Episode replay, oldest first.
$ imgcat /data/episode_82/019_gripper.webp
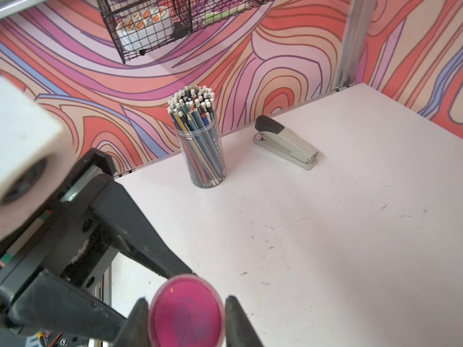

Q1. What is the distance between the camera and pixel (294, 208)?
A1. 45.0 centimeters.

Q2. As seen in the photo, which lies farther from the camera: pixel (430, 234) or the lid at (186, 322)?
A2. Pixel (430, 234).

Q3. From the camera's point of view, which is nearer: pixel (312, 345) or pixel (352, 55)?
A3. Pixel (312, 345).

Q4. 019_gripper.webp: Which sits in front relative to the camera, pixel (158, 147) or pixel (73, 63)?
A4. Pixel (73, 63).

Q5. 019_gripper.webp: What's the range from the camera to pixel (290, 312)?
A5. 34.0 centimeters.

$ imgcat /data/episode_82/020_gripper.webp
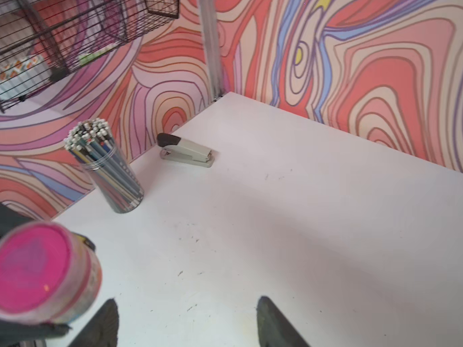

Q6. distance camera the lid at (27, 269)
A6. 6.5 centimeters.

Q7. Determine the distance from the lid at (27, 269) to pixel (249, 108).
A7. 66.9 centimeters.

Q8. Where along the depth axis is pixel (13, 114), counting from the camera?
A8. 40.4 centimeters.

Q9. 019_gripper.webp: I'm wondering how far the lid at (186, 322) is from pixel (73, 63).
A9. 54.0 centimeters.

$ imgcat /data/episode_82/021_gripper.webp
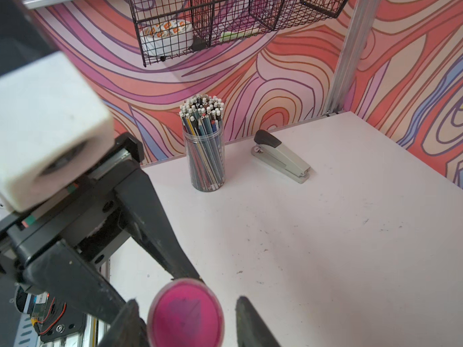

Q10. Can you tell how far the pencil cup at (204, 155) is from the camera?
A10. 46.5 centimeters.

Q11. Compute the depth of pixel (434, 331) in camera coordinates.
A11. 36.1 centimeters.

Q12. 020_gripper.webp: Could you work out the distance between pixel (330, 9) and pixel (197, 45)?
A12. 35.1 centimeters.

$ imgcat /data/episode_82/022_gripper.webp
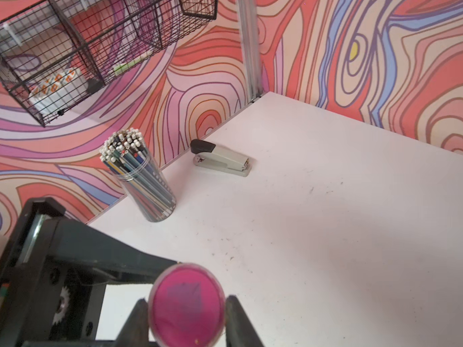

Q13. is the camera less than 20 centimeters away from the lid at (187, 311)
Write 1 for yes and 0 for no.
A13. 1

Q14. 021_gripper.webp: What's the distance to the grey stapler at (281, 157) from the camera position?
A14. 55.3 centimeters.

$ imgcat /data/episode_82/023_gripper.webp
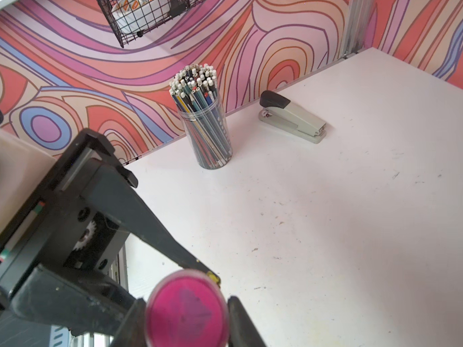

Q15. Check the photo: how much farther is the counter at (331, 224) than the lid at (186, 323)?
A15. 31.8 centimeters.

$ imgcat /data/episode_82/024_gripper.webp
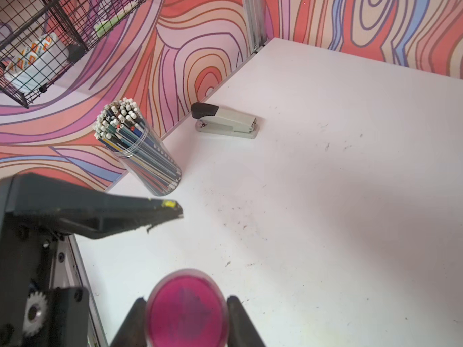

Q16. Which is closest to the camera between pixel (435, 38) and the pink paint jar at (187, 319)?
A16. The pink paint jar at (187, 319).

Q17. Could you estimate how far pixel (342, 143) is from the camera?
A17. 43.9 centimeters.

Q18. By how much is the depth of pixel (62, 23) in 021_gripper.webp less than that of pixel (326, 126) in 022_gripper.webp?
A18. 18.0 centimeters.

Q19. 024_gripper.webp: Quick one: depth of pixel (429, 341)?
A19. 28.5 centimeters.

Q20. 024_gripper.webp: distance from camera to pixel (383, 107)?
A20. 45.9 centimeters.

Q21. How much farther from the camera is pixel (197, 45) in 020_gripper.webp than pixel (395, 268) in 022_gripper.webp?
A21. 31.3 centimeters.

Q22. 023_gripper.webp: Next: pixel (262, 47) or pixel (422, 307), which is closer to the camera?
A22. Pixel (422, 307).

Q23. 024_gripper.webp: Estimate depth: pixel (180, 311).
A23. 8.1 centimeters.

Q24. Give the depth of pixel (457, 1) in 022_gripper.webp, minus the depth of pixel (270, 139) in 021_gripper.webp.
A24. -17.3 centimeters.

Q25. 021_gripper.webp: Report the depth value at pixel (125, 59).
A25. 48.4 centimeters.

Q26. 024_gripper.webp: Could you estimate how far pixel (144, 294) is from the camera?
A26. 36.8 centimeters.

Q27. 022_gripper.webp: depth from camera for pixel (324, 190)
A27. 46.9 centimeters.

